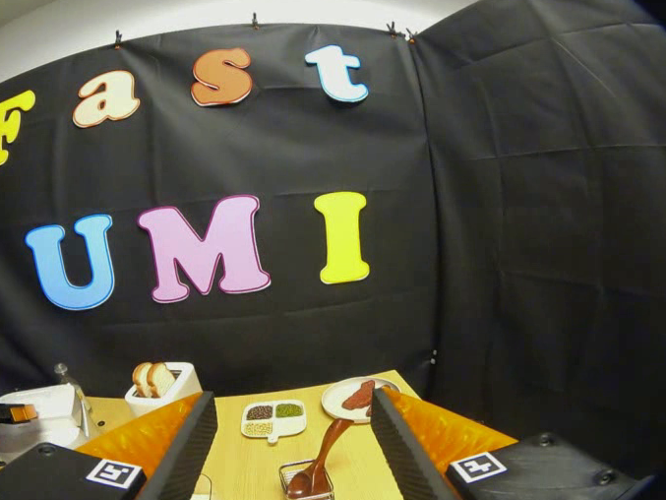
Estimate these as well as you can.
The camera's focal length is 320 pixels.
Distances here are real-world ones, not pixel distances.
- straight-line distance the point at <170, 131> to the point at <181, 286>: 520 mm
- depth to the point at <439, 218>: 1009 mm
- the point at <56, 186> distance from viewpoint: 670 mm
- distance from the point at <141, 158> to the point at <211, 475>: 934 mm
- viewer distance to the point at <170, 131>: 771 mm
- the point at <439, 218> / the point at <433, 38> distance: 762 mm
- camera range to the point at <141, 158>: 754 mm
